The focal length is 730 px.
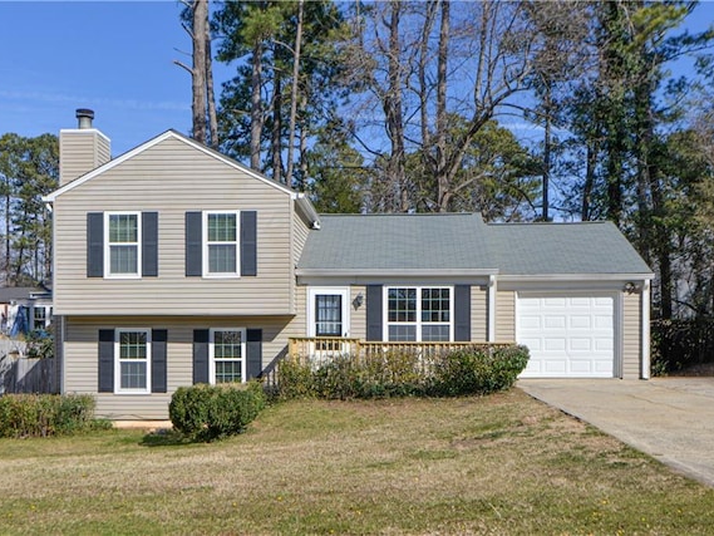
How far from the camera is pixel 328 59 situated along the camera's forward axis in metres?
28.5

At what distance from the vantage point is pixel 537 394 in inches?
541

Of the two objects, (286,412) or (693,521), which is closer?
(693,521)

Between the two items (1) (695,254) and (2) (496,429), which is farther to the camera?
(1) (695,254)

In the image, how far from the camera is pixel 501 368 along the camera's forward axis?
1404cm

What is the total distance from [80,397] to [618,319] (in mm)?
11927

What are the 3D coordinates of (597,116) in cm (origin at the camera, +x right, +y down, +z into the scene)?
(901, -568, 2709)

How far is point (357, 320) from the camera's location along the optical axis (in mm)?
16548

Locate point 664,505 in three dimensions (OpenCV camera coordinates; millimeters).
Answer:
(2795, 2157, 6583)

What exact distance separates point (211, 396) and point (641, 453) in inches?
280

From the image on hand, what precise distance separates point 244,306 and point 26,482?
698 centimetres

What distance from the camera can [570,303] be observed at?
1674 centimetres

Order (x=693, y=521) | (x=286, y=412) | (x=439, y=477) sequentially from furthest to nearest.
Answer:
1. (x=286, y=412)
2. (x=439, y=477)
3. (x=693, y=521)

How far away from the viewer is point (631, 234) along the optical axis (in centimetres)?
2586

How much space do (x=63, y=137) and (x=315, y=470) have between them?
40.1 feet

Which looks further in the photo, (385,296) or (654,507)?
(385,296)

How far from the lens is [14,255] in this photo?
60.3 m

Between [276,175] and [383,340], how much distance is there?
14.4m

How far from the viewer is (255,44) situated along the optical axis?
26677 mm

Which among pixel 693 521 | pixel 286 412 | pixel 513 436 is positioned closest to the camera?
pixel 693 521

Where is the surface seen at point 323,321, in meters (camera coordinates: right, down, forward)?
(-0.78, 1.24, 16.70)

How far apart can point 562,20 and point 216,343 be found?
16.5 meters

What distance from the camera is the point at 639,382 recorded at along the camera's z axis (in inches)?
625
